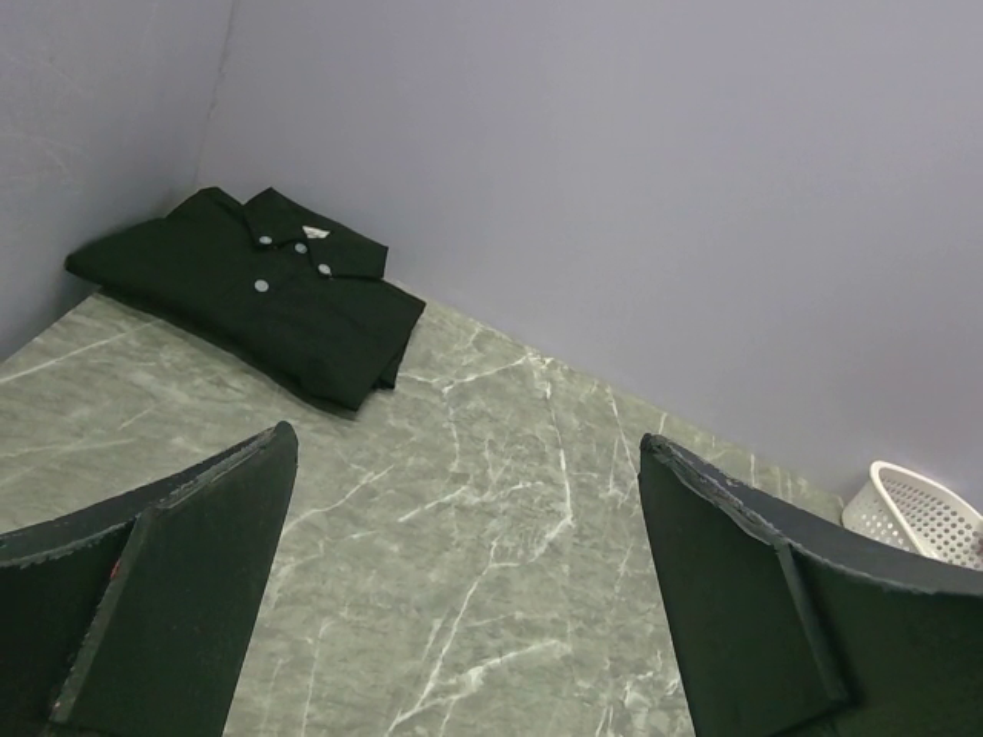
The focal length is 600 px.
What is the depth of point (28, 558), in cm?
7.0
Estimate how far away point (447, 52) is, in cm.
59.2
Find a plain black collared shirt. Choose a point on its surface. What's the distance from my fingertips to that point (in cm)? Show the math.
Where the fingertips would meet: at (465, 444), depth ≈ 14.9 cm
Plain black collared shirt: at (271, 280), depth ≈ 56.1 cm
Ahead = object depth − fingertip depth = 56.1 − 14.9 = 41.2 cm
Right of the fingertips ≈ -19.8 cm
Down from the fingertips ≈ -10.4 cm
Straight-line distance = √(ahead² + right² + down²) = √(41.2² + (-19.8)² + (-10.4)²) = 46.9 cm
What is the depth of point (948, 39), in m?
0.553
